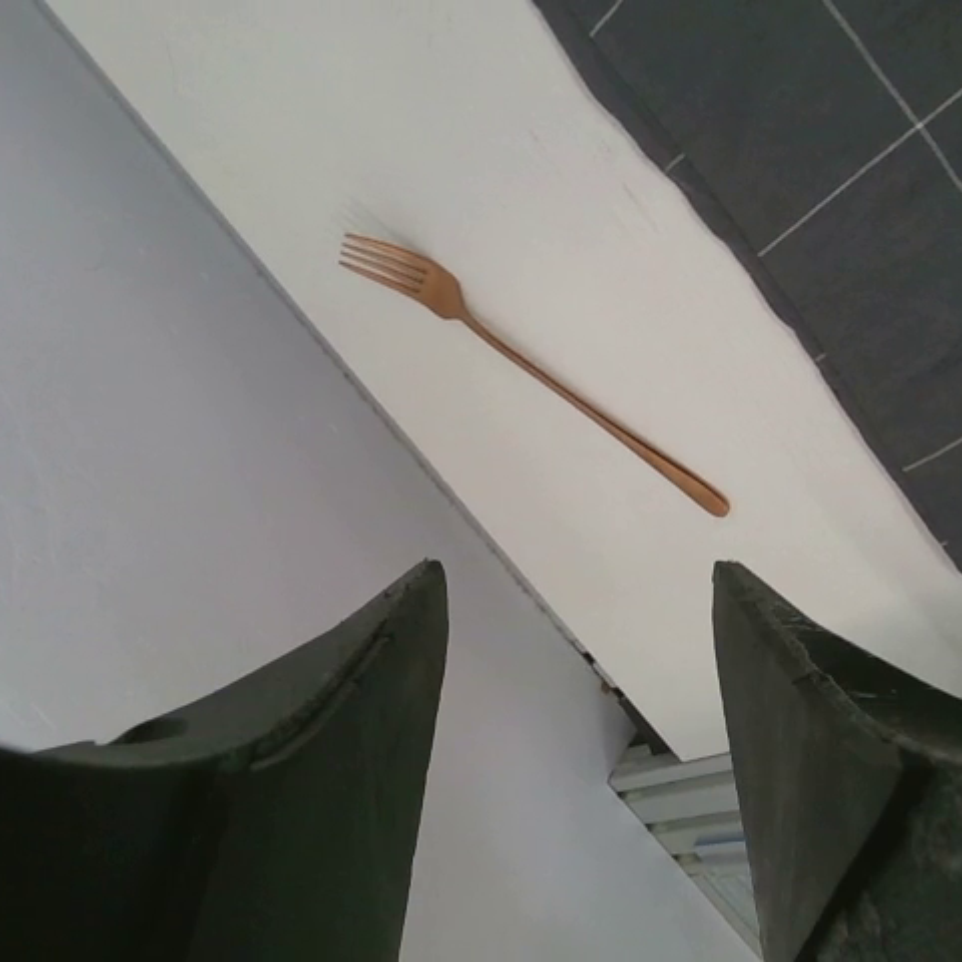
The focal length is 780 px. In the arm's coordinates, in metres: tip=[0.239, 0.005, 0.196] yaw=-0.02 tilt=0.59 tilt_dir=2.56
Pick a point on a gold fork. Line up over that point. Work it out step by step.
Gold fork: pixel (389, 265)
Spot straight below the gripper: (825, 299)
Gap right in the picture ~ -0.204 m
Gap up in the picture ~ -0.017 m (measured parallel to the ground, though from here the point appears above the landing spot)
Picture right, in the arm's axes = (cos(yaw), sin(yaw)) = (cos(-0.02), sin(-0.02)) = (1.000, -0.020)
Picture up, in the arm's axes = (-sin(yaw), cos(yaw)) = (0.020, 1.000)
Move = gap right * picture right + gap up * picture up = -0.204 * (1.000, -0.020) + (-0.017) * (0.020, 1.000) = (-0.204, -0.013) m
New position = tip + move = (0.239, 0.005) + (-0.204, -0.013) = (0.035, -0.008) m
Length of the move = sqrt((-0.204)**2 + (-0.013)**2) = 0.204 m
Already lined up (within 0.02 m)? 0.204 >= 0.02, so no
